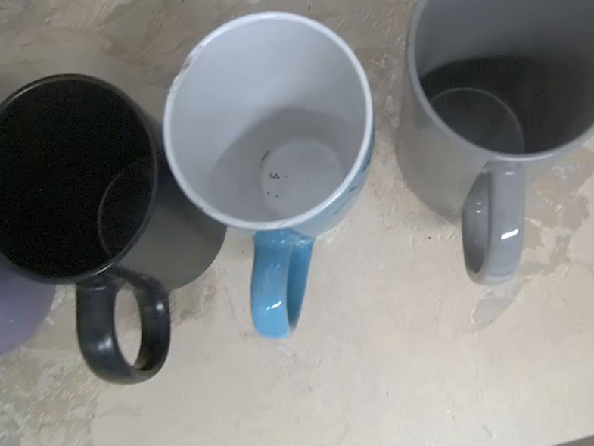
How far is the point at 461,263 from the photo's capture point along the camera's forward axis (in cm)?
27.9

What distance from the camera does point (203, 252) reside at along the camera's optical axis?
11.12 inches

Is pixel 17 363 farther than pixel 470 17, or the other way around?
pixel 17 363

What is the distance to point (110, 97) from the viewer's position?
0.754 feet

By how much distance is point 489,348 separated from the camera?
269mm

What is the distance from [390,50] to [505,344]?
0.576 ft

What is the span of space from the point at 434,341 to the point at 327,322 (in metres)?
0.06

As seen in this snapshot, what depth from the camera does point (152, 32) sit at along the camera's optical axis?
1.095ft

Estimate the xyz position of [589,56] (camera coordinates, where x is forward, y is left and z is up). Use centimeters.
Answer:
(19.1, -11.6, 6.2)

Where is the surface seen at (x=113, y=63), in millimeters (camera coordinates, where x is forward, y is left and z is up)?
(334, 111, 92)

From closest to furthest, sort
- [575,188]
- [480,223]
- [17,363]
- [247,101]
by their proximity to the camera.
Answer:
1. [480,223]
2. [247,101]
3. [575,188]
4. [17,363]

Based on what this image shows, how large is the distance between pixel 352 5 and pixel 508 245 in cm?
19.1

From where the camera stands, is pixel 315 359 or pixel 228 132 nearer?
pixel 228 132

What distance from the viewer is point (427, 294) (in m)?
0.28

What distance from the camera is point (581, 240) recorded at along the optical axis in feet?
0.89

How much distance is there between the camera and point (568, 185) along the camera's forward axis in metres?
0.28

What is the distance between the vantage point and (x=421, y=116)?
0.19 m

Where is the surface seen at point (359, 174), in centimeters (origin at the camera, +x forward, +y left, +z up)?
(19.4, -2.5, 1.7)

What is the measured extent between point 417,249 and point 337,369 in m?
0.08

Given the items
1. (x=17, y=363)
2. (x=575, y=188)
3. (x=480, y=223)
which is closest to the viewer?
(x=480, y=223)

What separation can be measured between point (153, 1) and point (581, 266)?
0.30 metres

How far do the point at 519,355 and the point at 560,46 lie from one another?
151 millimetres

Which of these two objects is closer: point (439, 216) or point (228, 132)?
point (228, 132)
